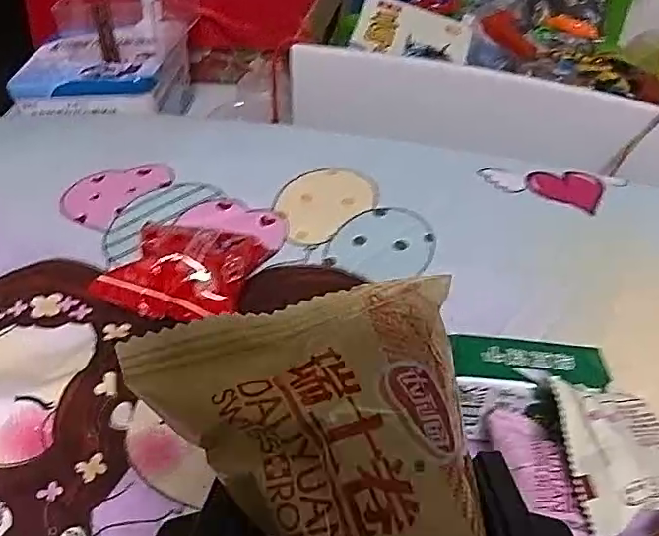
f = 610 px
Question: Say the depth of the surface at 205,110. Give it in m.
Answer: 0.565

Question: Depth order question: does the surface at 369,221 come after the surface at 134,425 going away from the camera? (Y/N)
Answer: Y

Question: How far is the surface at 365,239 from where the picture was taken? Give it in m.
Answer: 0.338

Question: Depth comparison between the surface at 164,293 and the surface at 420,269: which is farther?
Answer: surface at 420,269

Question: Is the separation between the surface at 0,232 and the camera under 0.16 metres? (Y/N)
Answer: N

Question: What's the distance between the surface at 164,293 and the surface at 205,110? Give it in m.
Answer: 0.343

